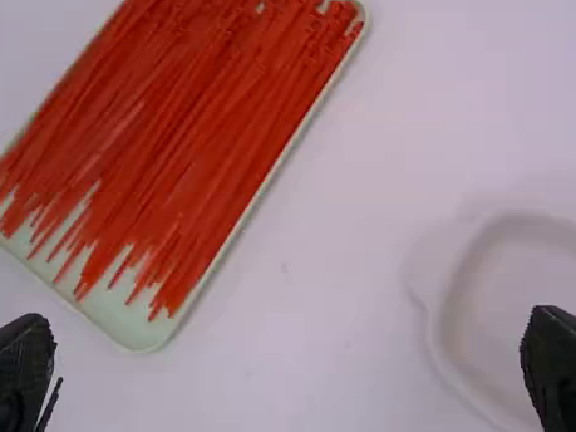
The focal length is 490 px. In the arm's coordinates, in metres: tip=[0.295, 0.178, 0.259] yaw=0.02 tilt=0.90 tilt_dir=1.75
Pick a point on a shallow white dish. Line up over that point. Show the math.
Shallow white dish: at (569, 284)
Spot straight below the gripper: (376, 370)
Gap right in the image ~ 0.141 m
Gap up in the image ~ 0.053 m
Image right, in the arm's axes = (cos(yaw), sin(yaw)) = (cos(0.02), sin(0.02)) = (1.000, 0.020)
Image up, in the arm's axes = (-sin(yaw), cos(yaw)) = (-0.020, 1.000)
Move = gap right * image right + gap up * image up = 0.141 * (1.000, 0.020) + 0.053 * (-0.020, 1.000) = (0.140, 0.056) m
Target = tip + move = (0.295, 0.178) + (0.140, 0.056) = (0.435, 0.234) m
Distance to move = sqrt(0.140**2 + 0.056**2) = 0.151 m
Lined up to begin with (within 0.02 m)? 0.151 >= 0.02, so no
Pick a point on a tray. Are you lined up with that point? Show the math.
Tray: at (149, 333)
Spot straight below the gripper: (376, 370)
Gap right in the image ~ -0.179 m
Gap up in the image ~ 0.030 m
Image right, in the arm's axes = (cos(yaw), sin(yaw)) = (cos(0.02), sin(0.02)) = (1.000, 0.020)
Image up, in the arm's axes = (-sin(yaw), cos(yaw)) = (-0.020, 1.000)
Move = gap right * image right + gap up * image up = -0.179 * (1.000, 0.020) + 0.030 * (-0.020, 1.000) = (-0.180, 0.026) m
Target = tip + move = (0.295, 0.178) + (-0.180, 0.026) = (0.115, 0.204) m
Distance to move = sqrt((-0.180)**2 + 0.026**2) = 0.182 m
Lined up (within 0.02 m)? 0.182 >= 0.02, so no
